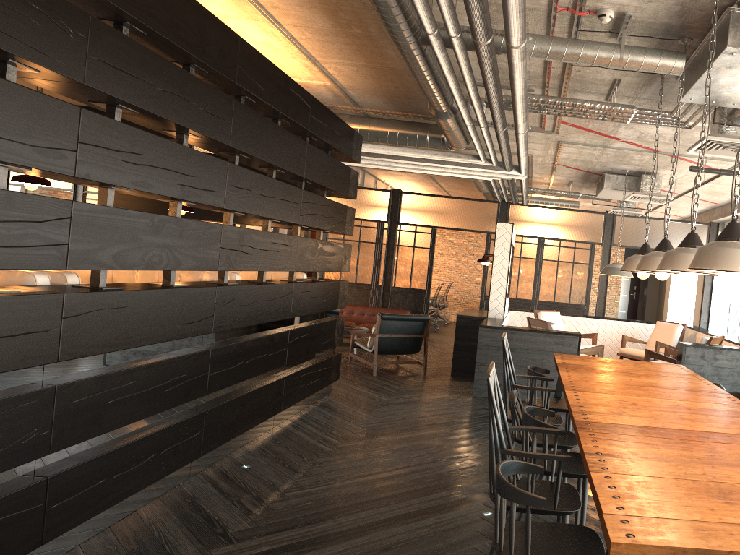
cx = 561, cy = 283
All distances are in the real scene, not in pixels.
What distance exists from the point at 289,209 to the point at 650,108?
10.6 feet

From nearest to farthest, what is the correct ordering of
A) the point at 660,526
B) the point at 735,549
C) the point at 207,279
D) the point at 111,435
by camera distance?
the point at 735,549
the point at 660,526
the point at 111,435
the point at 207,279

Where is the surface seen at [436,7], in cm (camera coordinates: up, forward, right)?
(176, 384, -80)

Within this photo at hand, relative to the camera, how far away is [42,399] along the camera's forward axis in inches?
96.0

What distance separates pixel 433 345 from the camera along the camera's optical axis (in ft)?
35.8

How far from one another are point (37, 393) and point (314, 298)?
3055mm

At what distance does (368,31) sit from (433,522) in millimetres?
3391

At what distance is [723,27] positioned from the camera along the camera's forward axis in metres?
3.55

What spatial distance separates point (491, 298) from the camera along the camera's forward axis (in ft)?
26.4

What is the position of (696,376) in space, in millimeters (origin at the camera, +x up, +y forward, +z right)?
(-731, 4748, 1073)

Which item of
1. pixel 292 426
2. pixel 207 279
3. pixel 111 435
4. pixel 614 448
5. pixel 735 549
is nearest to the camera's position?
pixel 735 549

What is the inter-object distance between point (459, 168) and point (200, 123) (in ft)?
14.2

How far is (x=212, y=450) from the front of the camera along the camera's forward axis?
12.7ft

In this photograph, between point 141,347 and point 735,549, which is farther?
point 141,347

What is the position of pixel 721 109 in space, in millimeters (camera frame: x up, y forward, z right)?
(1478, 5103, 1361)

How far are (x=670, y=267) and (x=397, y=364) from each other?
6185 mm

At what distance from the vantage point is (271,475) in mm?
3894

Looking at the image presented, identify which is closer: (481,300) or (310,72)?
(310,72)

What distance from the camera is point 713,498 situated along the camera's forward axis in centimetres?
199

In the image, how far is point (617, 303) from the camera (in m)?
16.0

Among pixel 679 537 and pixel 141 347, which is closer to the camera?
pixel 679 537

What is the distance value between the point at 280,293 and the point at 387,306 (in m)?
6.38

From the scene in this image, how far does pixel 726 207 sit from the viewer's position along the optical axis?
11.2m
